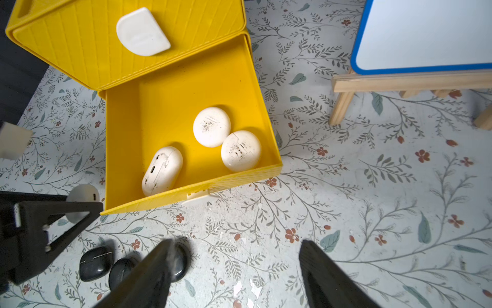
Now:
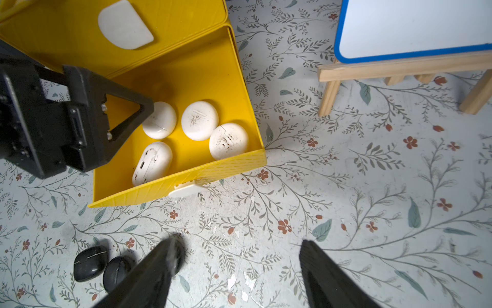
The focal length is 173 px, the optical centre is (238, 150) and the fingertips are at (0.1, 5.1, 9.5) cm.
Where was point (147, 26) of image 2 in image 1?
[165, 33]
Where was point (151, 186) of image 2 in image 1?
[163, 196]
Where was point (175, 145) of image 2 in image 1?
[185, 150]
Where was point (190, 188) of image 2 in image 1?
[203, 198]
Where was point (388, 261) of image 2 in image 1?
[396, 275]
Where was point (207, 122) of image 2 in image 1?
[220, 129]
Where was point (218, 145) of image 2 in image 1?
[231, 153]
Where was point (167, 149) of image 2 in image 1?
[178, 155]
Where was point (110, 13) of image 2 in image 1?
[129, 21]
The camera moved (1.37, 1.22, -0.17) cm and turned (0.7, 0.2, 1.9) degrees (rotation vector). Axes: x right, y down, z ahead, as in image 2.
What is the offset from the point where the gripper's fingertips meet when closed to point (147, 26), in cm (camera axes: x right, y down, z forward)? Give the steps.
In image 1: (165, 33)
Lens distortion: small
Without the rotation = (165, 33) rotated by (-0.7, -0.2, -1.9) degrees = (161, 38)
Parallax in x = 161 - 147 = 14 px
Pixels from centre = 161 - 238 = -77 px
Depth = (focal length * move right - pixels from centre * move ahead) / parallax = (173 * 1.37 - (-77) * (-0.17)) / 14 = (237.01 - 13.09) / 14 = 223.92 / 14 = 16.0 cm
Right of the camera: about -8.4 cm
Down from the camera: about -10.8 cm
From the fingertips = (right, down, depth) - fingertips = (-8.4, -10.8, 16.0) - (0.1, 5.1, 9.5) = (-8.5, -15.9, 6.5) cm
Between the fingers? no
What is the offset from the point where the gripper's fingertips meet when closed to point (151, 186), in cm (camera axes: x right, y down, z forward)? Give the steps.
In image 1: (163, 196)
Lens distortion: small, but non-square pixels can throw off triangulation
Depth: about 16.4 cm
Right of the camera: about -8.3 cm
Down from the camera: about 3.2 cm
From the fingertips = (right, down, depth) - fingertips = (-8.3, 3.2, 16.4) - (0.1, 5.1, 9.5) = (-8.4, -1.9, 6.9) cm
Between the fingers? no
